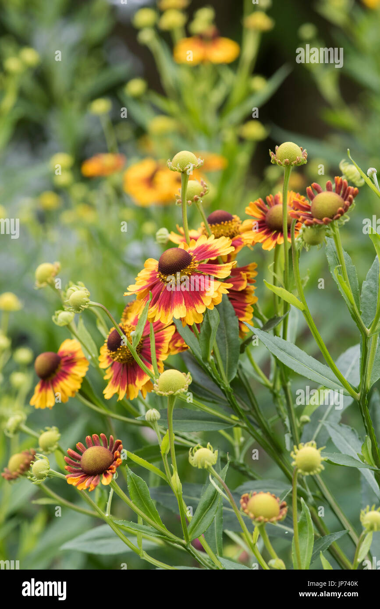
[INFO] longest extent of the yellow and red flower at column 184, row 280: 4.9 centimetres.
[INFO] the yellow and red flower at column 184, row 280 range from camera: 40.8 centimetres.
